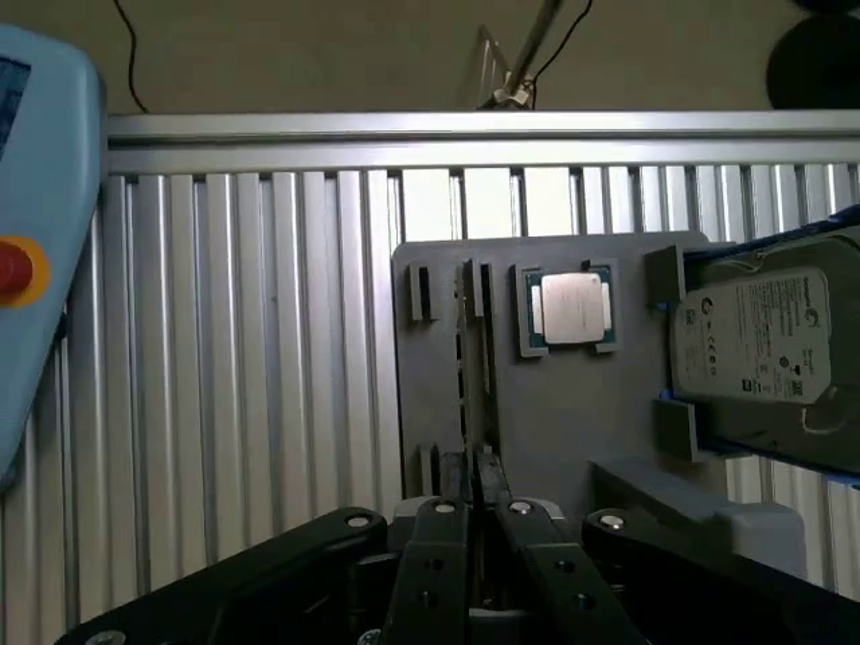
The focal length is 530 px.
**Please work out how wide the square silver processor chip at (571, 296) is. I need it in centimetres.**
3.7 centimetres

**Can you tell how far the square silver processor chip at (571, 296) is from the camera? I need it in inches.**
12.5 inches

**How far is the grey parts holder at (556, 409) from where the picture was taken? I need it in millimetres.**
328 millimetres

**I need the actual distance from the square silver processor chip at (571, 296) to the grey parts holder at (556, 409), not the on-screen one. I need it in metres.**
0.070 metres

